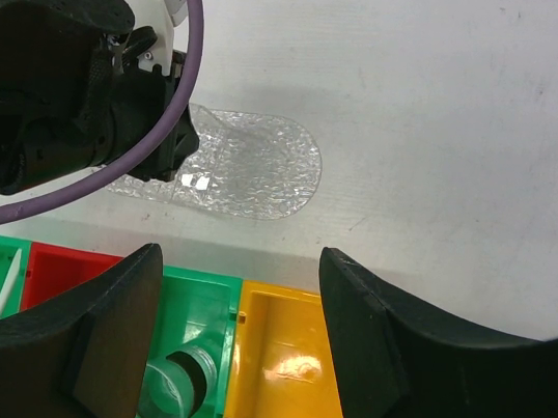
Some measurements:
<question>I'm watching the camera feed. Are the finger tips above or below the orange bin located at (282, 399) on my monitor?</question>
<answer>above</answer>
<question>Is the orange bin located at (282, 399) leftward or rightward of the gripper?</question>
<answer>right</answer>
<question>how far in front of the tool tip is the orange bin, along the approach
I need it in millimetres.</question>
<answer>approx. 34 mm</answer>
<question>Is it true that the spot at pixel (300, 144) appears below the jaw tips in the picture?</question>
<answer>no</answer>
